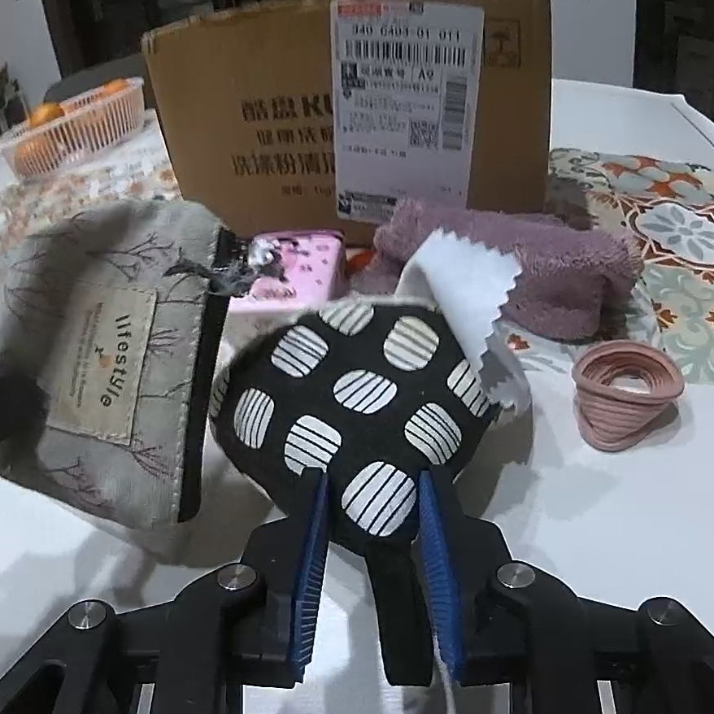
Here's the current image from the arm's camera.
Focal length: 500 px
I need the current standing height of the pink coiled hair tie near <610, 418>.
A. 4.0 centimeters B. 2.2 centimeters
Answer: B
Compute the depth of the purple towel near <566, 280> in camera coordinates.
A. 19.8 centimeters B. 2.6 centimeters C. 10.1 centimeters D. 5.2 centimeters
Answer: A
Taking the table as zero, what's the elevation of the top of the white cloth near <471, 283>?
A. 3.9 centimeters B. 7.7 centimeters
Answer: B
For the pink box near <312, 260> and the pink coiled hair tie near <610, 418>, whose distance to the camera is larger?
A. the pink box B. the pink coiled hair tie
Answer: A
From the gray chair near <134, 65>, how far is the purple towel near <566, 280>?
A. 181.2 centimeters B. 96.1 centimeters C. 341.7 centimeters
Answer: B
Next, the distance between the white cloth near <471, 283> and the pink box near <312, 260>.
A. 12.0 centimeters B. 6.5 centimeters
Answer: A
